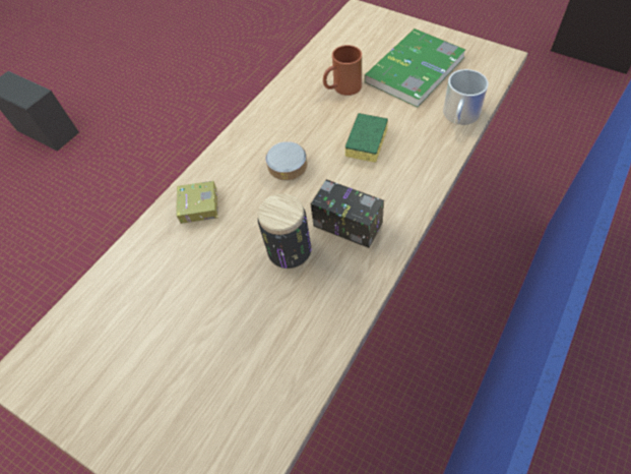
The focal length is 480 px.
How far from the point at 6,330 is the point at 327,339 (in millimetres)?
1230

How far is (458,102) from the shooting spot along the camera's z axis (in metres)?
1.034

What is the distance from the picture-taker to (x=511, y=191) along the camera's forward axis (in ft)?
5.631

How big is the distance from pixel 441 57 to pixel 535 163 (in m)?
0.816

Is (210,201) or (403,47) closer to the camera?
(210,201)

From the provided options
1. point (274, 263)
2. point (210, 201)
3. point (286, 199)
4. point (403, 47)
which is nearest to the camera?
point (286, 199)

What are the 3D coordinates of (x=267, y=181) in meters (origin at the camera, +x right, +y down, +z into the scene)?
(-0.099, -0.116, 1.030)

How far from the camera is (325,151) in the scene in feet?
3.498

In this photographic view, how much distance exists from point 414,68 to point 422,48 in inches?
3.22

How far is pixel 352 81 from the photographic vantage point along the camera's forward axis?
1.126 m

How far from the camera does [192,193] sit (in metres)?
0.991

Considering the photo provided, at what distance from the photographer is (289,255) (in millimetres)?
866

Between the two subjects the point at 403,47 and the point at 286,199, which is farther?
the point at 403,47

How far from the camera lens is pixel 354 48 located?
1.120 m

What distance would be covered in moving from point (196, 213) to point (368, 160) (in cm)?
37.0

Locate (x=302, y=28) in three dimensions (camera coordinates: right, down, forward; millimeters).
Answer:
(-60, -987, 2328)

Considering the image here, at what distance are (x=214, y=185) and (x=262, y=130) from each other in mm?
191

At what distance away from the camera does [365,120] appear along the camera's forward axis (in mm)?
1064

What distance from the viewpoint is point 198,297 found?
2.928ft

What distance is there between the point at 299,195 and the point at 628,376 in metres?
1.101

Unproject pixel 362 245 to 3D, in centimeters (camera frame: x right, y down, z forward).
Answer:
(9.0, 1.6, 92.4)

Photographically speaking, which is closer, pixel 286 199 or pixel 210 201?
pixel 286 199

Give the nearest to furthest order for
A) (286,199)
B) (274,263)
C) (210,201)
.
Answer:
(286,199)
(274,263)
(210,201)
